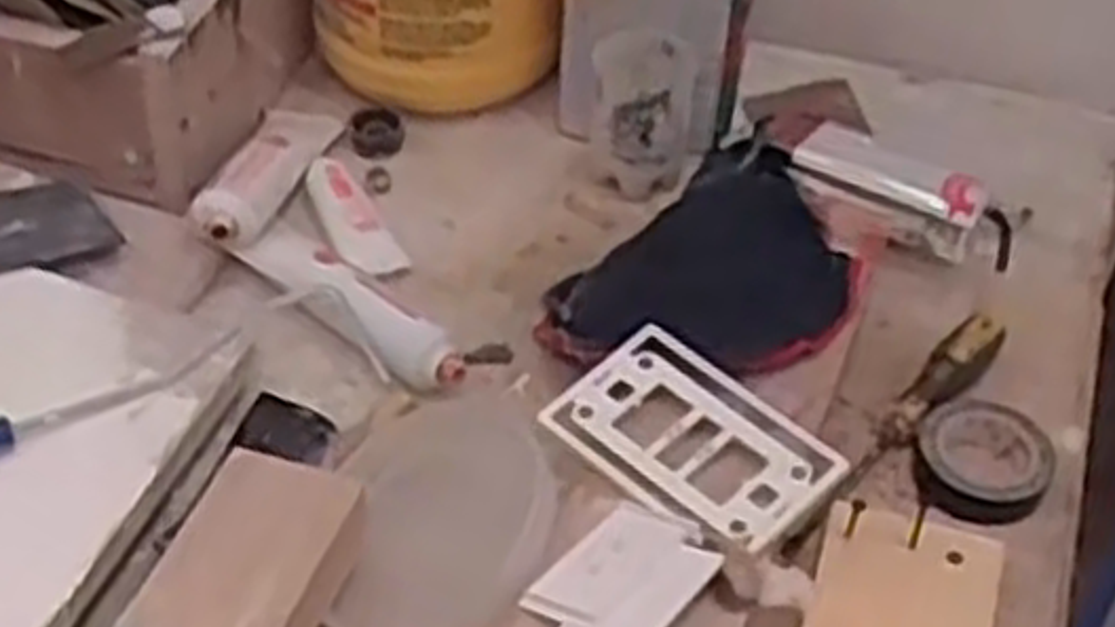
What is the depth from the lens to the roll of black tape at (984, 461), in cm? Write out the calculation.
Edge pixels: (913, 461), (1056, 461)
Actual size across the line of sight ~ 6.9 cm
Size in the image = 1056 - 913 = 143 px
Focal length ~ 1570 px
Distance = focal length * actual size / size in the image = 1570 * 6.9 / 143 = 75.8 cm
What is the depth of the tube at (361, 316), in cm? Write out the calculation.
Edge pixels: (256, 242), (456, 383)
Actual size across the line of sight ~ 12.8 cm
Size in the image = sqrt((456 - 256)**2 + (383 - 242)**2) = 245 px
Distance = focal length * actual size / size in the image = 1570 * 12.8 / 245 = 82.0 cm
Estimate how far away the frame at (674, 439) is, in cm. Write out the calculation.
Edge pixels: (586, 372), (802, 524)
Actual size across the line of sight ~ 11.9 cm
Size in the image = sqrt((802 - 586)**2 + (524 - 372)**2) = 264 px
Distance = focal length * actual size / size in the image = 1570 * 11.9 / 264 = 70.8 cm
